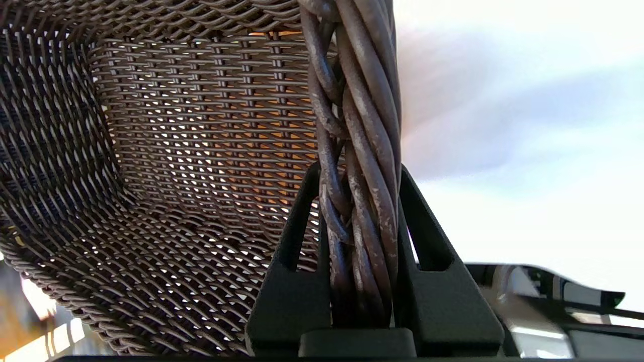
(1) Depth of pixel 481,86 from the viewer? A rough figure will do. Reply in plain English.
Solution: Along the camera's viewing axis, pixel 481,86 is 0.31 m out.
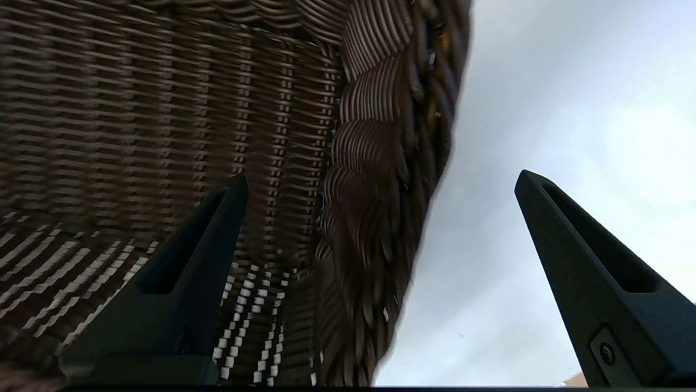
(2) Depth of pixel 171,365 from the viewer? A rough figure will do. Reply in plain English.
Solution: Along the camera's viewing axis, pixel 171,365 is 0.06 m out.
